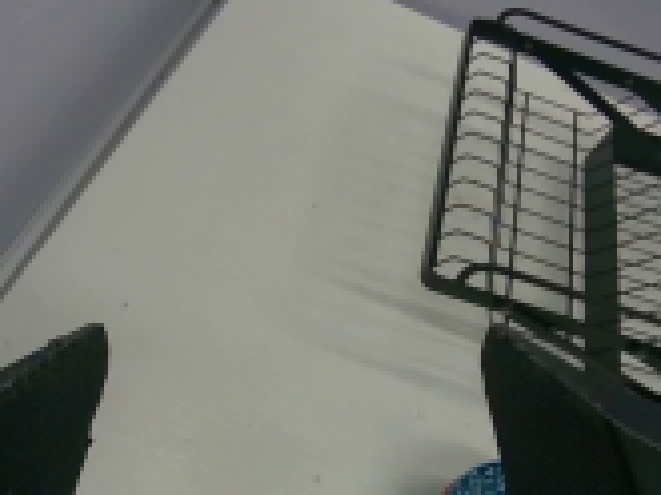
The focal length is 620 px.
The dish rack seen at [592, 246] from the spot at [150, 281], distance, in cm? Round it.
Around 38 cm, point to point.
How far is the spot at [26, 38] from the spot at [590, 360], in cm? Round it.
~46 cm
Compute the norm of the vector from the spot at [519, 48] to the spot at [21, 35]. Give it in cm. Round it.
About 40 cm.
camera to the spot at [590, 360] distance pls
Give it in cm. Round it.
I'd say 42 cm.
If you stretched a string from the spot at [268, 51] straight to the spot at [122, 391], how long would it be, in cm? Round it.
Around 38 cm, point to point.
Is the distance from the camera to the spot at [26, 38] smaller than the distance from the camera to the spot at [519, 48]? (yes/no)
yes
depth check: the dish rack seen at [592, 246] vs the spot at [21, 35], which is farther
The dish rack seen at [592, 246] is deeper.
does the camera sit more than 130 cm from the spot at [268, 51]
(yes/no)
no
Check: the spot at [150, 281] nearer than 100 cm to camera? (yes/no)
yes
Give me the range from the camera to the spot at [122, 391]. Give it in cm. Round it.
44 cm or so.
